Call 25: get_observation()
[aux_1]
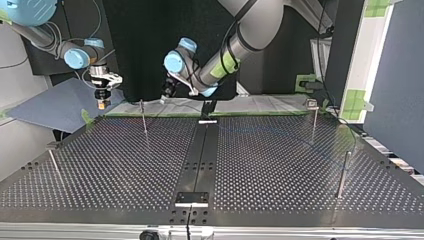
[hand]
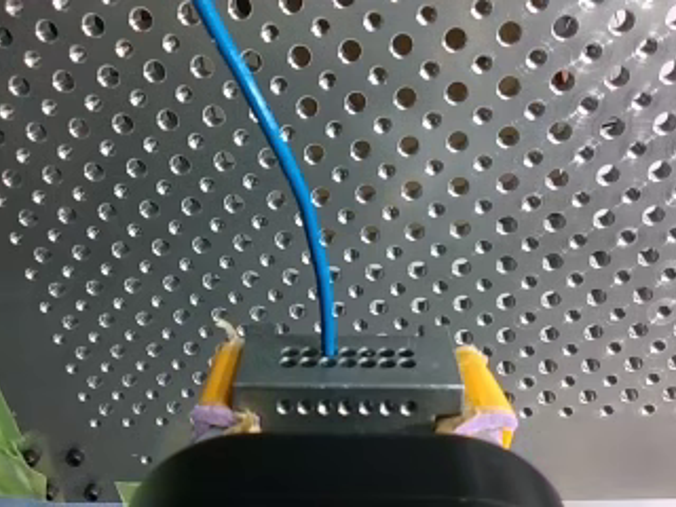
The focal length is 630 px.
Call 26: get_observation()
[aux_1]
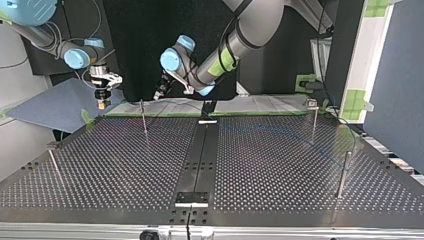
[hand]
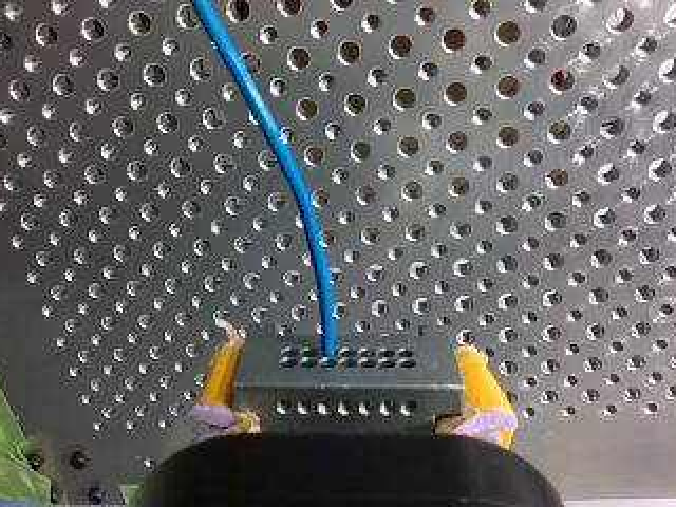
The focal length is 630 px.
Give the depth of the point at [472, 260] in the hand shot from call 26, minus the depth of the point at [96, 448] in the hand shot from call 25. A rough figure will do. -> -3 in.
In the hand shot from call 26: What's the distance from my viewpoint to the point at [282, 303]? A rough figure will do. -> Approx. 12 in.
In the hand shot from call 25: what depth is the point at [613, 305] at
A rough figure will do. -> Approx. 12 in.
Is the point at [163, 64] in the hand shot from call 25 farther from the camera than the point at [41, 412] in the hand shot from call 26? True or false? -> False.
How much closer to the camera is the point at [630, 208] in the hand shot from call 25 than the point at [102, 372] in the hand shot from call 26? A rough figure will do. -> 3 in.
